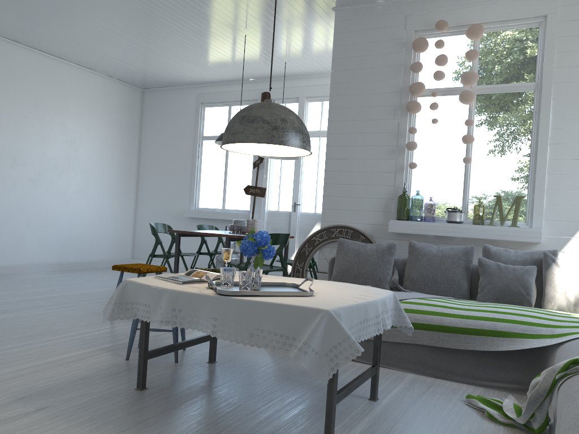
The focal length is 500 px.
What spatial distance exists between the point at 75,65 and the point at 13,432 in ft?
25.8

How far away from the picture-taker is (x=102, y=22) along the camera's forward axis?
269 inches

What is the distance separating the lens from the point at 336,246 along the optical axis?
5.85m

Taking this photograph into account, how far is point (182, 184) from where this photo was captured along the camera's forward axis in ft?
32.4

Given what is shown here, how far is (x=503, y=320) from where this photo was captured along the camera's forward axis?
3798 mm

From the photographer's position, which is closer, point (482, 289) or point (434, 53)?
point (482, 289)

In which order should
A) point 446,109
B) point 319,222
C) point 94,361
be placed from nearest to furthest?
point 94,361, point 446,109, point 319,222

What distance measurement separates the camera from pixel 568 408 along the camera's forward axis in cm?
220

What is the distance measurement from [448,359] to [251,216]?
548cm

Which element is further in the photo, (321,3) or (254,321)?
(321,3)

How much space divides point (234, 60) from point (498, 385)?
20.9ft

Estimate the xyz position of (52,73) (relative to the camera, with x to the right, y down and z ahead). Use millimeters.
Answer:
(-4024, -2602, 8526)

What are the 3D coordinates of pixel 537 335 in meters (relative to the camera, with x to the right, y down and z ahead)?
(1.78, 0.79, 3.60)

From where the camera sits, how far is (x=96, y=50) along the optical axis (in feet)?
26.4

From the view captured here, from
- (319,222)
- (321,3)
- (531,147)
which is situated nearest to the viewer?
(531,147)

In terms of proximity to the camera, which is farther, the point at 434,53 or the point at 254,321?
the point at 434,53

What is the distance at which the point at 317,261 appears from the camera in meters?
8.57

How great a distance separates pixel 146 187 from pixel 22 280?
3443 mm

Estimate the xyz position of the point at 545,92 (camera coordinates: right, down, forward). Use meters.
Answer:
(2.49, -1.30, 4.88)

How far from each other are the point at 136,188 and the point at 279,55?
14.6 feet

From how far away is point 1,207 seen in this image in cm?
787

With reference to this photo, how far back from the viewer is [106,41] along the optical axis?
7599 millimetres

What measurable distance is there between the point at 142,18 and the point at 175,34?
598 mm
